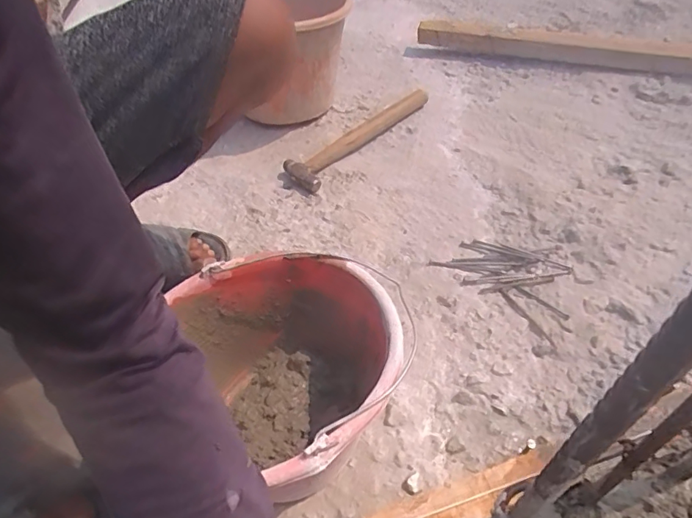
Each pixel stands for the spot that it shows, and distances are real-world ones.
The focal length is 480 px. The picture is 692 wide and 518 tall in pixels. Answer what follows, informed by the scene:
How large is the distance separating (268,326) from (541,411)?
33.0 cm

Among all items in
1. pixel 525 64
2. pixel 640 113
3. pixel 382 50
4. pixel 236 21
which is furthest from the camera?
pixel 382 50

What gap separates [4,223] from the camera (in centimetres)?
22.0

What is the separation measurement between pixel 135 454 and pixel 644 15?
1.550 m

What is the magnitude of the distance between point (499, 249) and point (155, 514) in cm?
56.9

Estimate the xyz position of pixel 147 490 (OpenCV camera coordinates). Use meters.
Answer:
(-0.119, 0.140, 0.289)

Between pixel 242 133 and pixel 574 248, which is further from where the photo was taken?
pixel 242 133

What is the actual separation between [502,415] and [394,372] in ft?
0.709

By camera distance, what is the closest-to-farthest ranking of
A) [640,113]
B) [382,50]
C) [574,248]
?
1. [574,248]
2. [640,113]
3. [382,50]

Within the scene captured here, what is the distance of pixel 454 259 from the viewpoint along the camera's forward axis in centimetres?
71.0

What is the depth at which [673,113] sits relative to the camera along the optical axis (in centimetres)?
94.6

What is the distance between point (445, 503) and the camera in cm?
41.8

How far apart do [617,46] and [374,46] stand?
22.74 inches

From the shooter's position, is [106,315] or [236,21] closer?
[106,315]

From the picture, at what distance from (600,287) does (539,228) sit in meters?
0.130

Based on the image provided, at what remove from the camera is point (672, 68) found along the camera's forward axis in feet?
3.319

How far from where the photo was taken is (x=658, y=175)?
80.4cm

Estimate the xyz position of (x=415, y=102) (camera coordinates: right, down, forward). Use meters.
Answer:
(0.146, -0.329, 1.003)

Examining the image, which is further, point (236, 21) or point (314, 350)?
point (314, 350)

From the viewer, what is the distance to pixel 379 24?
4.502 ft

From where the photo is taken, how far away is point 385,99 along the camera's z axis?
1.028m

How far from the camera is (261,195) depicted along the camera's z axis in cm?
85.5

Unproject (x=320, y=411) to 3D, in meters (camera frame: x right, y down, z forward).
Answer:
(-0.030, 0.180, 0.563)
